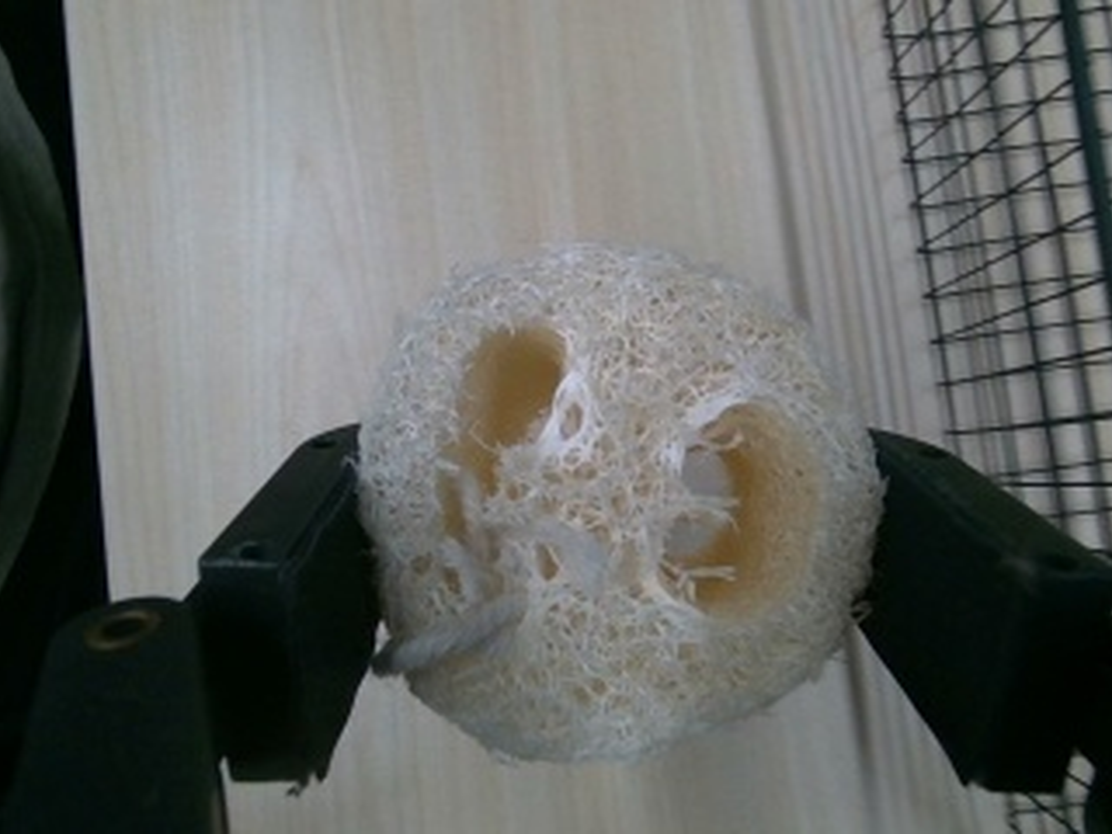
Question: Find the true width of the loofah sponge. (in centimeters)
Answer: 5.2 cm

Question: What's the depth of the loofah sponge in this frame, in centimeters?
Answer: The camera is 7.1 cm from the loofah sponge.

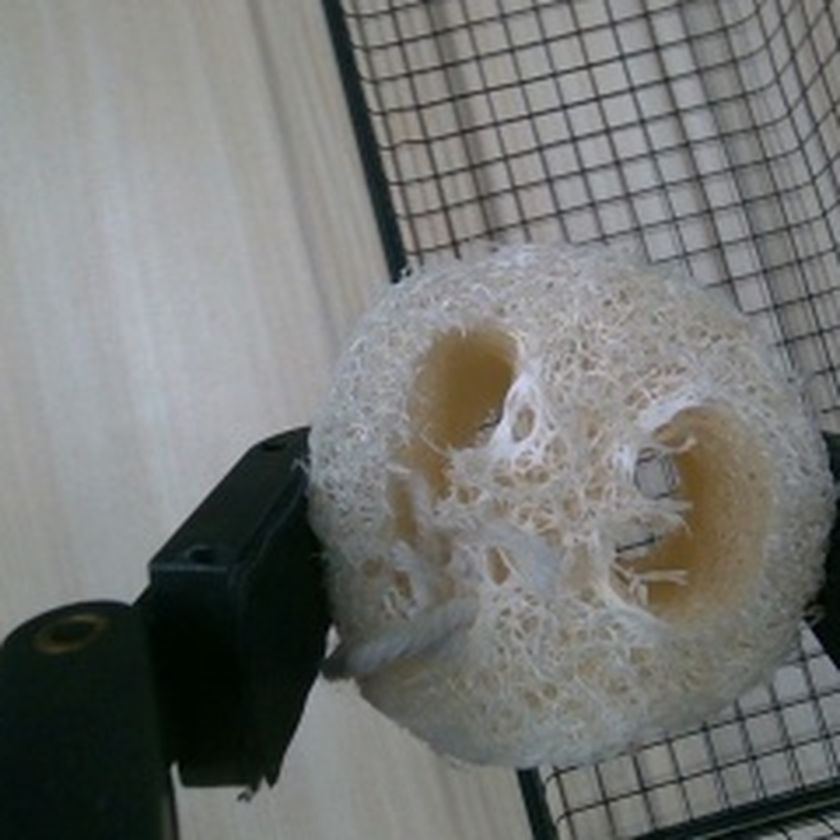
Question: What's the depth of the loofah sponge in this frame, in centimeters?
Answer: The camera is 7.2 cm from the loofah sponge.

